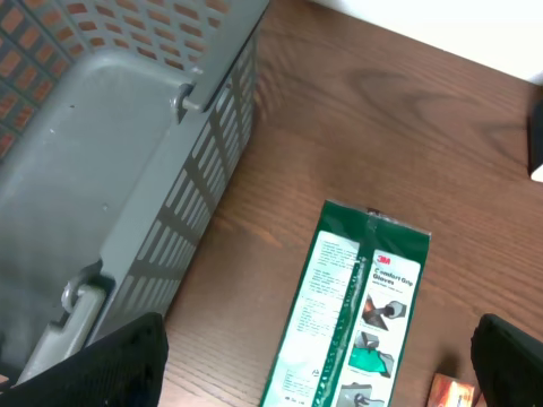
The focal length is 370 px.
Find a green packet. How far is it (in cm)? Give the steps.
Location: (338, 357)
Endpoints: (294, 301), (406, 336)
Size in pixels = √((406 - 294)² + (336 - 301)²) = 117 px
True size ≈ 13.5 cm
Depth = focal length · true size / size in pixels = 370 · 13.5 / 117 = 42.7 cm
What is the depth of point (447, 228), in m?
0.47
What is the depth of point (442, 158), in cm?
49.1
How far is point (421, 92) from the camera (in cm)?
51.4
